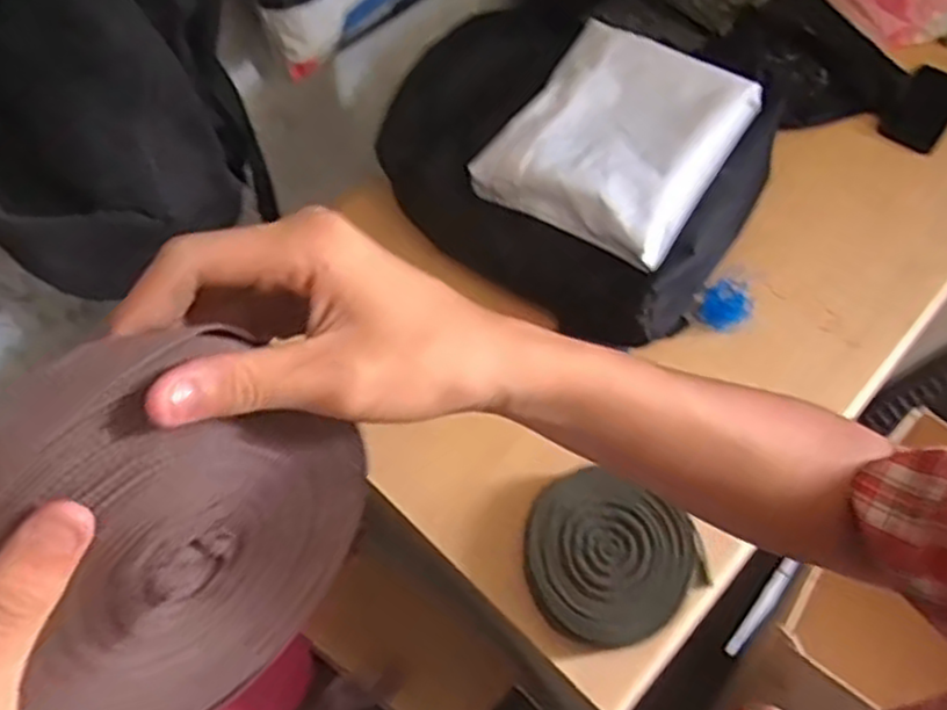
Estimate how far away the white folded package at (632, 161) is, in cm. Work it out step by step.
Edge pixels: (670, 47), (554, 227)
Real size ≈ 22.8 cm
Apparent size = √((670 - 554)² + (227 - 47)²) = 214 px
Focal length ≈ 830 px
Depth = focal length · real size / apparent size = 830 · 22.8 / 214 = 88.4 cm
